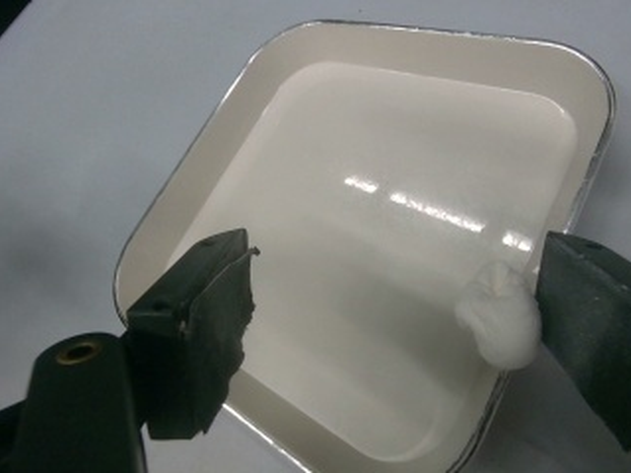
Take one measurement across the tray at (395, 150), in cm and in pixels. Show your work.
Physical size: about 15.1 cm
Edge pixels: (266, 433), (435, 32)
Size in the image = sqrt((435 - 266)^2 + (433 - 32)^2) = 435 px
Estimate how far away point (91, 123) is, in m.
0.262
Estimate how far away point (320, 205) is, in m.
0.169
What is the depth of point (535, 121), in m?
0.149
